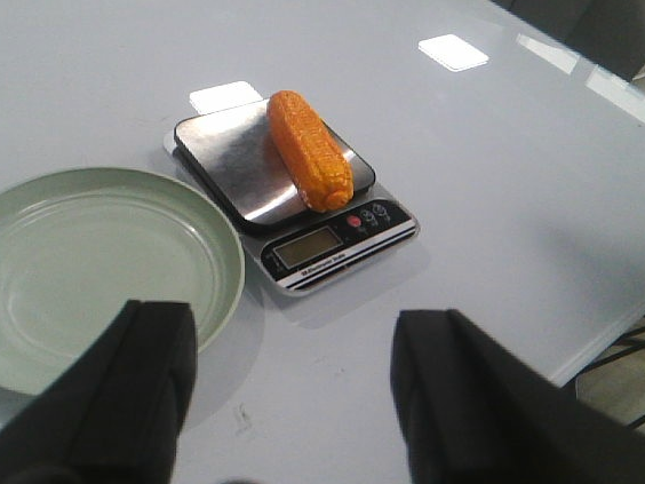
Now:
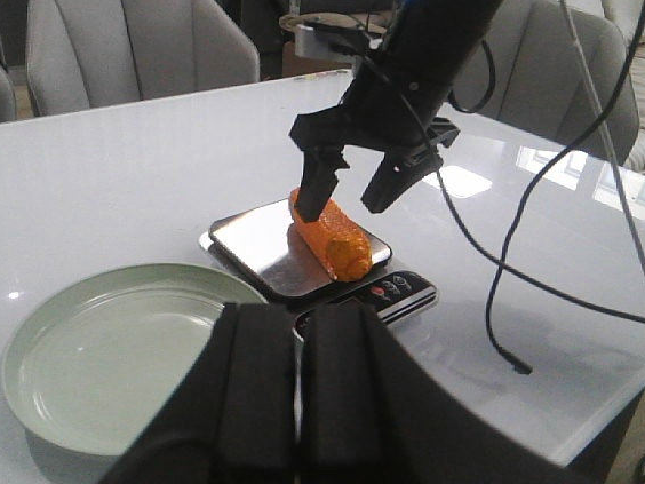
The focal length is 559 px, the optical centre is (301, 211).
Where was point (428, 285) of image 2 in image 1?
[409, 217]
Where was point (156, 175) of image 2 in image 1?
[120, 46]
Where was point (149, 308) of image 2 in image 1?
[102, 217]
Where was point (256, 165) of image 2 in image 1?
[237, 44]
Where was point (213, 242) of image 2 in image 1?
[178, 145]
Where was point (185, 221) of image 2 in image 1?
[151, 110]
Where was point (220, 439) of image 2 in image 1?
on the gripper
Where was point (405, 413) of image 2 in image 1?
on the gripper
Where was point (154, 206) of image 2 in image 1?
[116, 87]
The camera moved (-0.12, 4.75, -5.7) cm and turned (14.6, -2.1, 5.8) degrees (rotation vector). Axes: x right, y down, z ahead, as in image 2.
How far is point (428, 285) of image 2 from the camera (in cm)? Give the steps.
Match in image 1: (409, 217)
Lens distortion: small
With the camera's turn undone = (409, 217) rotated by (-14.6, 2.1, -5.8) degrees = (442, 351)
Parallax in y = 351 - 285 = 66 px
Pixels from centre = 351 - 211 = 140 px
Depth = (focal length × move down - pixels from centre × move ahead) / parallax = (559 × 4.75 - 140 × (-5.7)) / 66 = (2655.25 - (-798)) / 66 = 3453.25 / 66 = 52.3 cm
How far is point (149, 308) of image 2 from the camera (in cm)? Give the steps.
Match in image 1: (102, 217)
Lens distortion: small
With the camera's turn undone = (102, 217) rotated by (-14.6, 2.1, -5.8) degrees = (126, 382)
Parallax in y = 382 - 308 = 74 px
Pixels from centre = 382 - 211 = 171 px
Depth = (focal length × move down - pixels from centre × move ahead) / parallax = (559 × 4.75 - 171 × (-5.7)) / 74 = (2655.25 - (-974.7)) / 74 = 3629.95 / 74 = 49.1 cm
